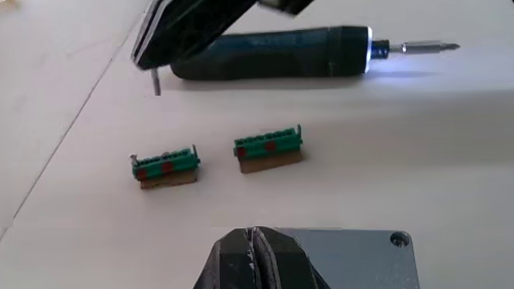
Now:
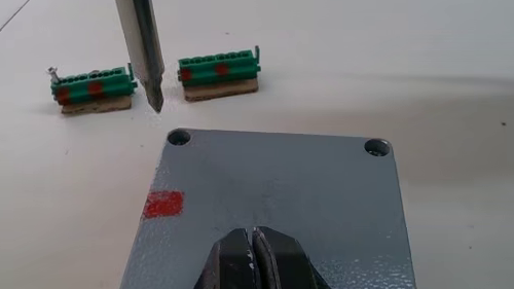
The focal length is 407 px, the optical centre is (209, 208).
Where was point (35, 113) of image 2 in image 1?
[118, 189]
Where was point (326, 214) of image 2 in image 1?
out of view
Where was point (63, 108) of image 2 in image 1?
[141, 184]
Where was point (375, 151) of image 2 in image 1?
[399, 240]
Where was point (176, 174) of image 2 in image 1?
hidden
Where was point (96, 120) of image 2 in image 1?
[168, 193]
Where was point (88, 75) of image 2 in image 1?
[161, 157]
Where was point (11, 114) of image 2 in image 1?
[99, 189]
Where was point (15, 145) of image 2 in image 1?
[106, 218]
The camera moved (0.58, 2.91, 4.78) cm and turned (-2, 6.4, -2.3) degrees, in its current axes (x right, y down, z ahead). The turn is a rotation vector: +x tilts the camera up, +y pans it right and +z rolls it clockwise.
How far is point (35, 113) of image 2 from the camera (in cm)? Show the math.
Same point in image 1: (118, 189)
Lens distortion: small
Without the rotation = (118, 189) rotated by (2, -6.4, 2.3) degrees = (70, 169)
Disparity in y = 169 - 113 = 56 px
Pixels from centre = 169 - 208 = -39 px
Depth = (focal length * move down - pixels from centre * move ahead) / disparity = (407 * 2.91 - (-39) * 4.78) / 56 = (1184.37 - (-186.42)) / 56 = 1370.79 / 56 = 24.5 cm
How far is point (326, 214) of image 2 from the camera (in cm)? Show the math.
Same point in image 1: out of view, so can't triangulate
Estimated depth ≈ 10.8 cm
